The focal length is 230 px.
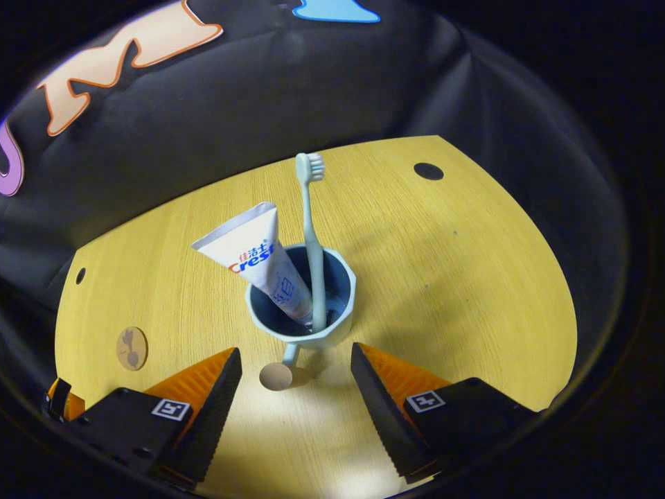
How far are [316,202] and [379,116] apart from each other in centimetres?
30.7

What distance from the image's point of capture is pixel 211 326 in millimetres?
219

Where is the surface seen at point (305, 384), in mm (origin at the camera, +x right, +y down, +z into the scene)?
(-20, 151, 181)

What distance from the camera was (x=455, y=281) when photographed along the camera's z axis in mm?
239

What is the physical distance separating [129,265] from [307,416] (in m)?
0.403

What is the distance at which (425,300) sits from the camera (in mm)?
229

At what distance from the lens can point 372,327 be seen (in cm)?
21.6

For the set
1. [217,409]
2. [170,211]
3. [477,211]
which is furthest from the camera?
[170,211]

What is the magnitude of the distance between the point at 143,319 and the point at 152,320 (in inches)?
0.86

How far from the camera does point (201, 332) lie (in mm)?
213

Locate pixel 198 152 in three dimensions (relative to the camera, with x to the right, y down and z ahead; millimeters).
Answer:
(-254, -225, 344)

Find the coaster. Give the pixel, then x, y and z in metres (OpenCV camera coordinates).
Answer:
(131, 348), at (-0.278, 0.163, 0.187)

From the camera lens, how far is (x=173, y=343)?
0.662ft

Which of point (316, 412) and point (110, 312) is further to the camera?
point (110, 312)

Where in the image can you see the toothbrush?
(312, 235)

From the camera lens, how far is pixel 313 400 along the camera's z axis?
171 millimetres

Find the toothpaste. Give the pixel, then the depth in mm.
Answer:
(258, 264), 102 mm

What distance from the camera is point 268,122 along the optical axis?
1.158 feet

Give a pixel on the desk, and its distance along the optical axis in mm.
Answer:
(458, 277), 241 mm

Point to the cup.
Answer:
(301, 332)

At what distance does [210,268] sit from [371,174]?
0.311 m

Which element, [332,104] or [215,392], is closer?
[215,392]
